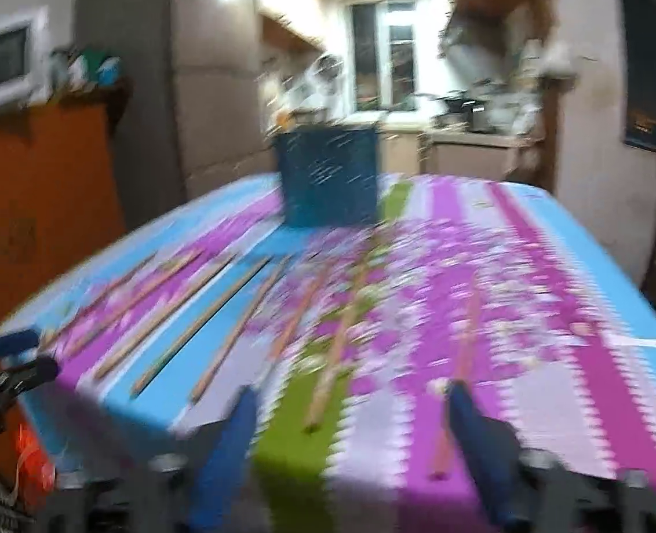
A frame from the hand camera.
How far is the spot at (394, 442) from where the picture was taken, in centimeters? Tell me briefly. Measured from the camera, the spot at (394, 442) is 17.2 cm away.
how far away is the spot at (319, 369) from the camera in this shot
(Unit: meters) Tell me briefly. Relative to the camera, the spot at (319, 369) sits at a depth of 0.233 m.
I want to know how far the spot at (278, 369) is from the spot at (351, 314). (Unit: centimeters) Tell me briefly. The straight-line distance between the spot at (278, 369) and the spot at (351, 314) is 8.4 cm.
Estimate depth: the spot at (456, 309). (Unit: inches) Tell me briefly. The spot at (456, 309) appears at a camera distance of 11.3 in.
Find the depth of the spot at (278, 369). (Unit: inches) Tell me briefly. The spot at (278, 369) lies at roughly 9.3 in from the camera.
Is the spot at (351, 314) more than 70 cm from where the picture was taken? No.
